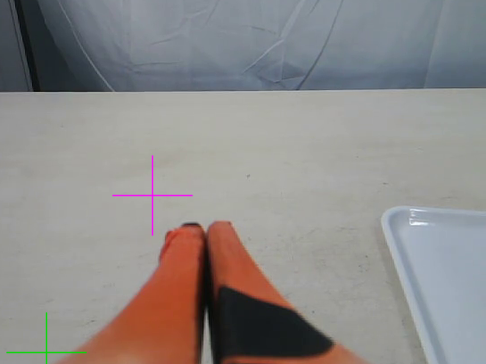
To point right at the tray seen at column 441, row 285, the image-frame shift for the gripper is down.
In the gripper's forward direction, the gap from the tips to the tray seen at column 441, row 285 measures 20.2cm.
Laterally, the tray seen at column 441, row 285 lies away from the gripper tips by 19.9cm to the right.
